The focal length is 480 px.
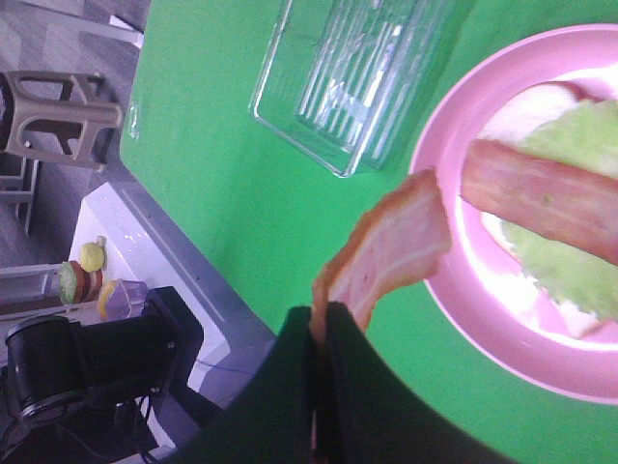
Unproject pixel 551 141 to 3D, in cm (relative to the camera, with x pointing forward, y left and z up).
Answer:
(28.8, -14.4, 4.3)

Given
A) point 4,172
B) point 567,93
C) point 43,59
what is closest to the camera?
point 567,93

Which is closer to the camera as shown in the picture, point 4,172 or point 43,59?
point 43,59

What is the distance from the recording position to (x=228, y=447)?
0.065 metres

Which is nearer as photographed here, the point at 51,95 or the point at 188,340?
the point at 188,340

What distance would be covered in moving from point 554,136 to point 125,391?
19.33 inches

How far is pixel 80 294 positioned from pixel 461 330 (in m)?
1.193

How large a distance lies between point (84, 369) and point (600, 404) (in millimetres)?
449

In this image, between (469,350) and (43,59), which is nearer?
(469,350)

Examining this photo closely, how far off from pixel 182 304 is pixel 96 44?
251.3cm

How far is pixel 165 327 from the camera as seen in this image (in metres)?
0.563

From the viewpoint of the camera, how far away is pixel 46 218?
10.421ft

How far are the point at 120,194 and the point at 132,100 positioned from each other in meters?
0.727

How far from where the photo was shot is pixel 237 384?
1.142 m

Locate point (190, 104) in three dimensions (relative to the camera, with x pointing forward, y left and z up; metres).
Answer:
(0.601, 0.147, 0.136)

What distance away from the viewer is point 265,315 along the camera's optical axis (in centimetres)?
50.8

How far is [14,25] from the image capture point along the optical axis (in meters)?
3.595

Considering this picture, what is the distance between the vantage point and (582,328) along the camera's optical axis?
11.00 inches

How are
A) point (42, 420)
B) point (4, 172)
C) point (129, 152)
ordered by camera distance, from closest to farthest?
point (42, 420), point (129, 152), point (4, 172)

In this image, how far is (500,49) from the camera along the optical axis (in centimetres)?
30.1

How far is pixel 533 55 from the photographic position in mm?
301

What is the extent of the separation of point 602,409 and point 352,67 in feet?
1.010

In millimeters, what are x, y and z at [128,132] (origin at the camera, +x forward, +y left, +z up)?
(715, 265, 121)
